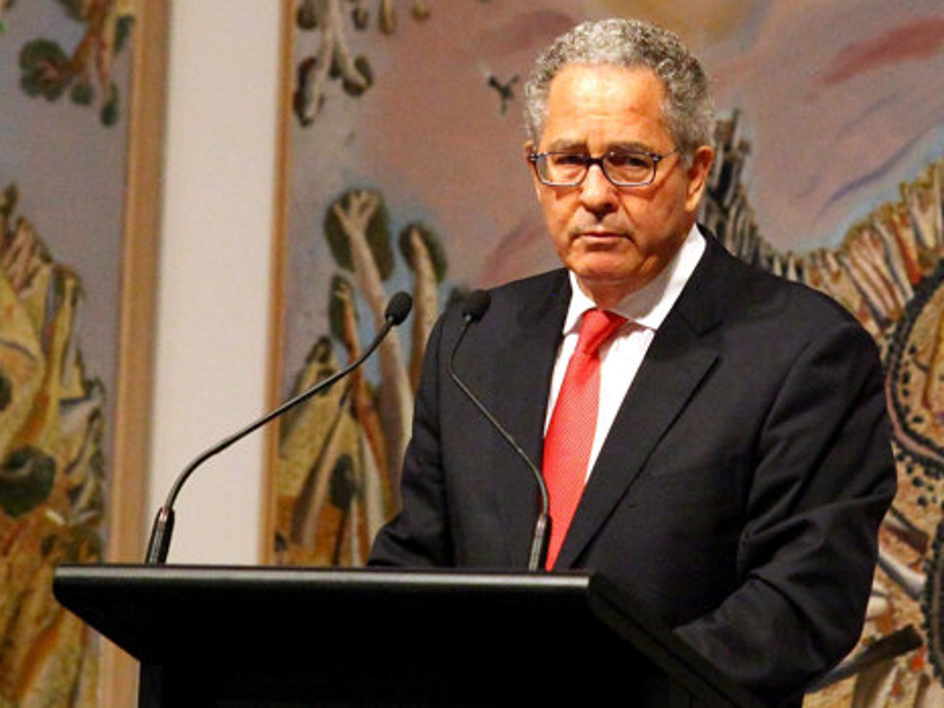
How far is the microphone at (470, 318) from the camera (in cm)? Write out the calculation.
Edge pixels: (461, 300), (539, 571)
True size parallel to the image plane ≈ 37.4 cm
Size in the image = √((539 - 461)² + (571 - 300)²) = 282 px
Focal length ≈ 3760 px
Distance = focal length × true size / size in the image = 3760 × 37.4 / 282 = 498.7 cm
